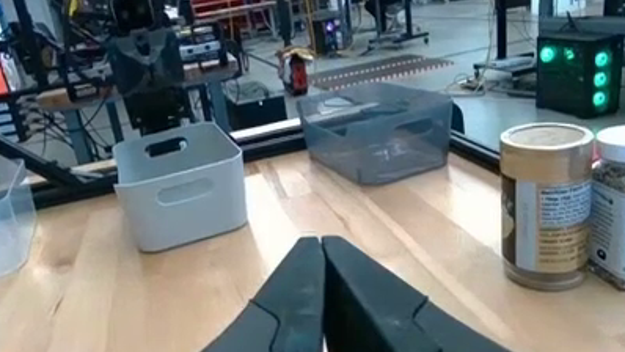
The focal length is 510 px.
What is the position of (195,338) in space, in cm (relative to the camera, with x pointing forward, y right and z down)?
(37.2, -8.7, 12.0)

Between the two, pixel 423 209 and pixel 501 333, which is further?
pixel 423 209

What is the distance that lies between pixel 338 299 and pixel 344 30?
15.378ft

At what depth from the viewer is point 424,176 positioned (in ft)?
1.980

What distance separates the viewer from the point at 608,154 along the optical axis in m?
0.356

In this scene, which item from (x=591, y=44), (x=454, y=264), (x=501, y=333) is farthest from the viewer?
(x=591, y=44)

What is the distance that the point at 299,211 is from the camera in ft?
1.824

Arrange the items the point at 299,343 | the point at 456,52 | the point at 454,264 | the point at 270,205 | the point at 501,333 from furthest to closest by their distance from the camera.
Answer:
the point at 456,52
the point at 270,205
the point at 454,264
the point at 501,333
the point at 299,343

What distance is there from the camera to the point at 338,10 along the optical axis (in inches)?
181.08

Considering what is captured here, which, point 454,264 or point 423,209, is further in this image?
point 423,209

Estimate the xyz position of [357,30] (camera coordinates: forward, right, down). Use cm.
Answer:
(497.5, 42.2, -139.8)

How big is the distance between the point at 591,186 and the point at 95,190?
589 mm

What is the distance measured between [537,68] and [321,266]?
4.093 meters

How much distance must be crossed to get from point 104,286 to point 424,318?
44.0 cm

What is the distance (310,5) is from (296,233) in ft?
13.940

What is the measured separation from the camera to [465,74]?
4392mm

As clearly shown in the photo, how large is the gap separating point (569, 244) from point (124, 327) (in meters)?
0.336

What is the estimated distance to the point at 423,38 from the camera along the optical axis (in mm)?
4977

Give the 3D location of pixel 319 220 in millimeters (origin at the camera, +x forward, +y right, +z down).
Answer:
(529, 6, 46)

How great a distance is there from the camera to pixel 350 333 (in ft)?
0.264

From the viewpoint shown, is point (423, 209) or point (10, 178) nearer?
point (423, 209)

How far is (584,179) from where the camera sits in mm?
361

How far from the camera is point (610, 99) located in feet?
11.558
